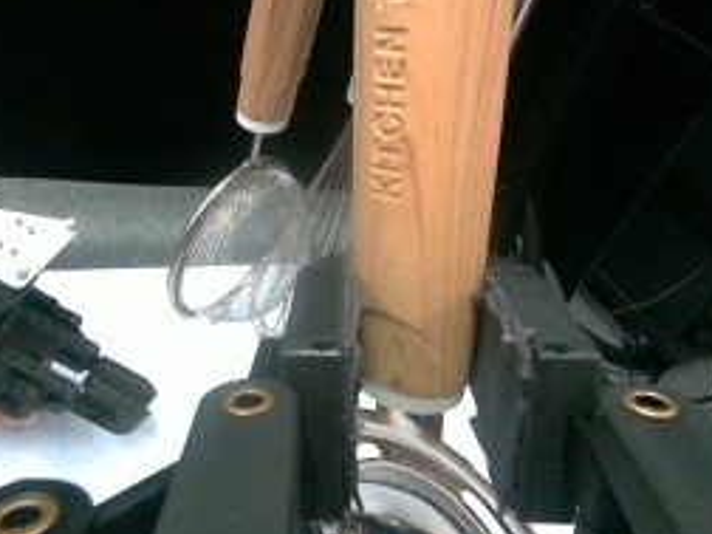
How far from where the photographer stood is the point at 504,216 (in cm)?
157.2

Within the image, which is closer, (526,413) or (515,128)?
(526,413)

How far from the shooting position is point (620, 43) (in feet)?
4.364

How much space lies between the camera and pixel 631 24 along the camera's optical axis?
50.01 inches

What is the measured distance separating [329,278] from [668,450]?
5.3 centimetres

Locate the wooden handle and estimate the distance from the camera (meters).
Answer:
[430, 153], 0.088 meters

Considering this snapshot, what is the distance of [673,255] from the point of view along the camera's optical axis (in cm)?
150.3

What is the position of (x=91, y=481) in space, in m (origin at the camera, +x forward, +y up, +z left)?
(0.368, -0.131, 0.161)

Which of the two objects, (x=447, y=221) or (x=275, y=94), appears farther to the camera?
(x=275, y=94)

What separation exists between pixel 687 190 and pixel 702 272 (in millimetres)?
196

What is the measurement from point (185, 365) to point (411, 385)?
0.384 m

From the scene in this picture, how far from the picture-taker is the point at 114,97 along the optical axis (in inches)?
50.76

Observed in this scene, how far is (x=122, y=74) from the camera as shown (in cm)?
126.4

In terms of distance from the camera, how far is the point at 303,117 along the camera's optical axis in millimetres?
1447

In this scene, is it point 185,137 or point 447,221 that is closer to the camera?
point 447,221

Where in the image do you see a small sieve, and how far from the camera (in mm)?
[235,244], 211 mm

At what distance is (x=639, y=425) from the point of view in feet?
0.222

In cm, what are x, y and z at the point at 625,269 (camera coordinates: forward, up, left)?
(161.4, -0.8, -70.8)

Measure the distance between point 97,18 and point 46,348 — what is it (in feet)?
3.337
